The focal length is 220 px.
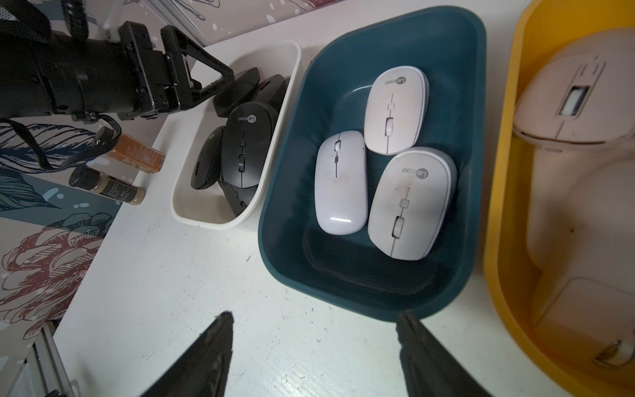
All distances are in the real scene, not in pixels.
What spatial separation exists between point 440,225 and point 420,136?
0.311 ft

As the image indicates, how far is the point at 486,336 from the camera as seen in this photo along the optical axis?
0.513 feet

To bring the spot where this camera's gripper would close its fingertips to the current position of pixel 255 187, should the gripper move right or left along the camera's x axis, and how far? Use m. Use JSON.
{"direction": "left", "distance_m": 0.067}

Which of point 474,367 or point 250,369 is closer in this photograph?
point 474,367

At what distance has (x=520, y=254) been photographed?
0.151 metres

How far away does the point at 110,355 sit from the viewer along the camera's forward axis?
348 millimetres

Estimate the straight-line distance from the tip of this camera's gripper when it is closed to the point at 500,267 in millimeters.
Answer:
106

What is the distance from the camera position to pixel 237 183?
24.3 cm

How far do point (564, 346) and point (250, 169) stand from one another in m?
0.258

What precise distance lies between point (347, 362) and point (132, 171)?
66.0cm

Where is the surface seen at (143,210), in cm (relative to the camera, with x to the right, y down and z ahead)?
(-35.3, 2.8, 45.6)

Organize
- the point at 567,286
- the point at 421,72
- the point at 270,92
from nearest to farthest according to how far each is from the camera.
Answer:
the point at 567,286
the point at 421,72
the point at 270,92

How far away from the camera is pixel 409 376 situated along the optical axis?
0.273 ft

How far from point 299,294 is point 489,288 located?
0.169m

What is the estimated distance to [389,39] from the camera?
0.739ft

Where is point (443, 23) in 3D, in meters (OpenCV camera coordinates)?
(0.110, -0.139, 0.192)

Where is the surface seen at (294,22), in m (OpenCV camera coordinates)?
(-0.039, -0.312, 0.430)

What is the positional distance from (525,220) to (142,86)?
0.326 m

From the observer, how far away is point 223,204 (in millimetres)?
339

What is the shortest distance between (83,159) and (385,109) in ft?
2.018

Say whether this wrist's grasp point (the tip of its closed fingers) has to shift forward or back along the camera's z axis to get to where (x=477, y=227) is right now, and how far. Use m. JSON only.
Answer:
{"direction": "forward", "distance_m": 0.032}

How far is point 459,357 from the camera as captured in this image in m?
0.160

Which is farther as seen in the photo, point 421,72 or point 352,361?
point 421,72

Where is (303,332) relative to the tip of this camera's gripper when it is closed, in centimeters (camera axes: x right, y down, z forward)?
(-1.2, 7.5, 12.4)

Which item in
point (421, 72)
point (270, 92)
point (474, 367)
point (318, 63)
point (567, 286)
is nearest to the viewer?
point (567, 286)

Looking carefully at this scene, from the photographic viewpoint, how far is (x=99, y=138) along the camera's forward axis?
1.319 ft
